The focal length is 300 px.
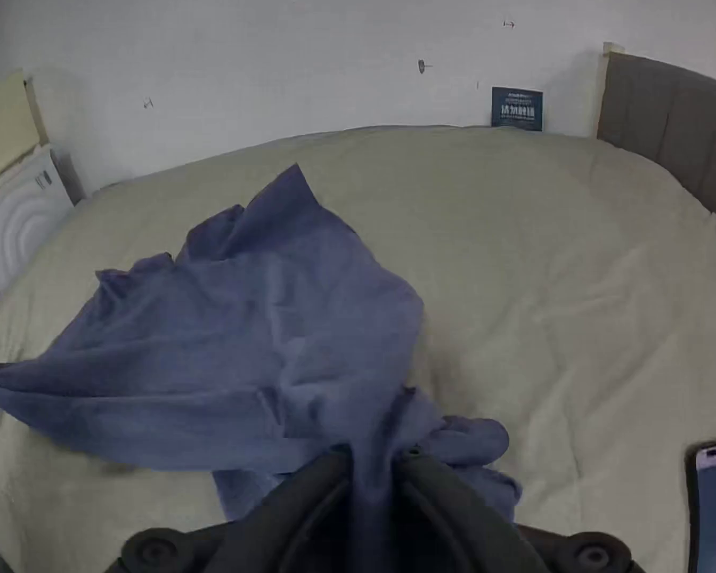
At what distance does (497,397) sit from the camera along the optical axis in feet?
0.658

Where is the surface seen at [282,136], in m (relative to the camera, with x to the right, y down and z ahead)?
(-0.259, -0.501, 0.923)

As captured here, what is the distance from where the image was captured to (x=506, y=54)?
2.211 ft

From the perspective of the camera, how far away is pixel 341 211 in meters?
0.430

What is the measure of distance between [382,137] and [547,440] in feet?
2.495

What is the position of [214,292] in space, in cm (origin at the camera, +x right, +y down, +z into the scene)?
(-13.9, 0.4, 27.4)

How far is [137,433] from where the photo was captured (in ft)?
0.558

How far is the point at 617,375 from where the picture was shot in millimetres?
185

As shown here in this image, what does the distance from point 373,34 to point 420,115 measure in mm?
301

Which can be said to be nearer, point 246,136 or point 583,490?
point 583,490

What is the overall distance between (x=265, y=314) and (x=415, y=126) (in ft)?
2.726

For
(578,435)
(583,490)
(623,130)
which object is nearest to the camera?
(583,490)

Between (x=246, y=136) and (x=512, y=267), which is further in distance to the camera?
(x=246, y=136)

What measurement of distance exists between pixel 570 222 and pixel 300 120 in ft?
2.807

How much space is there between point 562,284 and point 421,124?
791mm

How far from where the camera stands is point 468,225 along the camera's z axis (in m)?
0.364

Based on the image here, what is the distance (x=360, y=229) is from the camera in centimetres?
38.5

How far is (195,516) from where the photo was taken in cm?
15.5

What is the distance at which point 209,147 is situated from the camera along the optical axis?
3.128 ft

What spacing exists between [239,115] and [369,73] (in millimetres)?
448

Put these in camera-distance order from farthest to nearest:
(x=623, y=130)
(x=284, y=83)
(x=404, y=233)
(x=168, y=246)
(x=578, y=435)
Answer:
(x=284, y=83) > (x=623, y=130) > (x=168, y=246) > (x=404, y=233) > (x=578, y=435)

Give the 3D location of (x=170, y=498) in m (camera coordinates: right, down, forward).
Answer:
(-0.152, 0.161, 0.169)
